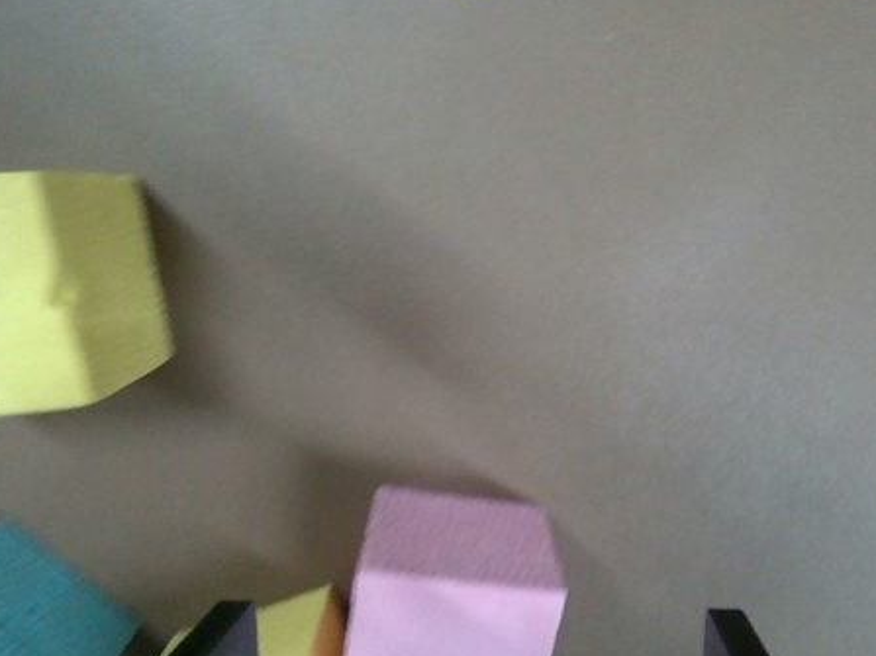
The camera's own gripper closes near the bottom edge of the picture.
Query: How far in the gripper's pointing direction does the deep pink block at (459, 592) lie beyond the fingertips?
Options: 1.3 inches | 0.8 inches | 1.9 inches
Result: 1.9 inches
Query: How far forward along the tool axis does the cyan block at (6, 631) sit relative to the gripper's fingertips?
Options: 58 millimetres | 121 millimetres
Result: 58 millimetres
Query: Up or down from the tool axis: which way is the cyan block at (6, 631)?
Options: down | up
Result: down
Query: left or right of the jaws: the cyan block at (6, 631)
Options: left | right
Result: left
